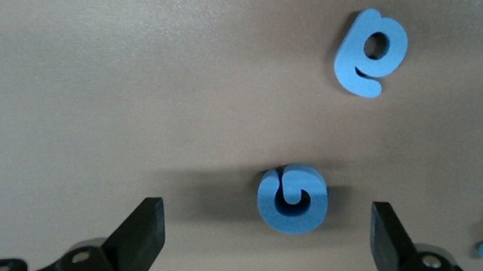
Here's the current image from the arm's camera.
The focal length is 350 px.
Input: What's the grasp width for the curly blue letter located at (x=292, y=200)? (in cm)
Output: 3.2 centimeters
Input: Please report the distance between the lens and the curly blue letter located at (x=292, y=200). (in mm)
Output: 159 millimeters
